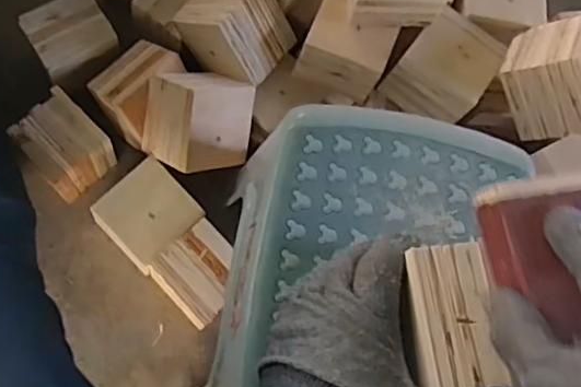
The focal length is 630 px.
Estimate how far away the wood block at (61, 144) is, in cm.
76.2
